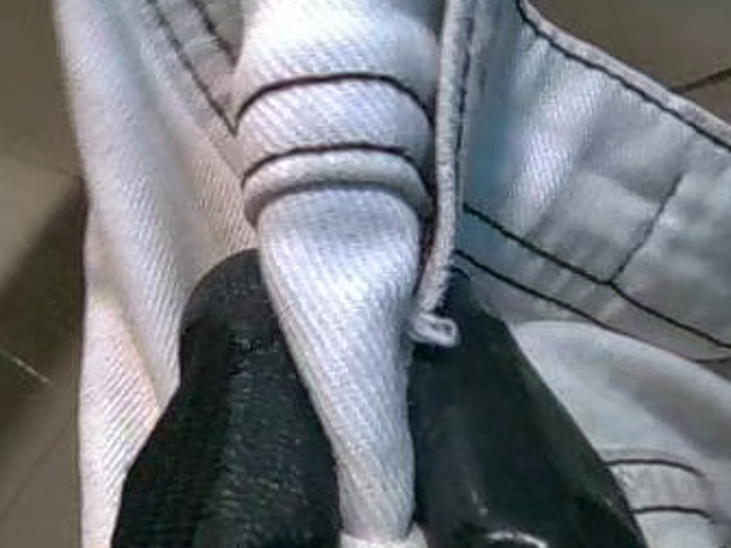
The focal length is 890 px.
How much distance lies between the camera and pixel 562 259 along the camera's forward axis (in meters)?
0.100

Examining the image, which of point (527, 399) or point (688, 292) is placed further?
point (688, 292)

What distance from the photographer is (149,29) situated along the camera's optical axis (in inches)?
4.35

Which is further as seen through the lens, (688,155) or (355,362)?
(688,155)

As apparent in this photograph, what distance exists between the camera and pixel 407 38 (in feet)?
0.230

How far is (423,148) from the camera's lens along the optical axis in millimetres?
70

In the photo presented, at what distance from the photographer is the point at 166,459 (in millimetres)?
65

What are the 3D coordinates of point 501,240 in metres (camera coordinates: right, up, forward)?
(0.014, 0.004, 0.097)

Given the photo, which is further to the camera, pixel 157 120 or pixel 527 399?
pixel 157 120

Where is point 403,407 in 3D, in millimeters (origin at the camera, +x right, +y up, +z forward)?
(3, -10, 66)

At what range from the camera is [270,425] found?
0.063 meters

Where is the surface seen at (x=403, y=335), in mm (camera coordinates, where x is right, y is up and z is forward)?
(3, -5, 67)

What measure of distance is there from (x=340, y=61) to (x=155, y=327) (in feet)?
0.177

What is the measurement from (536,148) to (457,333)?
0.029 meters

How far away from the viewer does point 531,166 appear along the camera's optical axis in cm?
9.3

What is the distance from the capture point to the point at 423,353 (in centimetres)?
7.0

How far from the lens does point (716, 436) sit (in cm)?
11.2

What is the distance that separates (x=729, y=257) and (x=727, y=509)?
34mm

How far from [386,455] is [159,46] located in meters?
0.069
